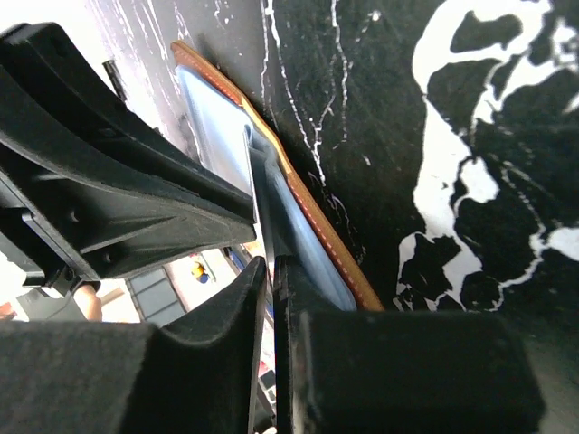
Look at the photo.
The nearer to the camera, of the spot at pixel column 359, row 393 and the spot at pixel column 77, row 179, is the spot at pixel column 359, row 393.
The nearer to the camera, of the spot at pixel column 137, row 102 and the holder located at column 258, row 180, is the holder located at column 258, row 180.
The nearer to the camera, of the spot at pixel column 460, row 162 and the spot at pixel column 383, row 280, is the spot at pixel column 460, row 162.
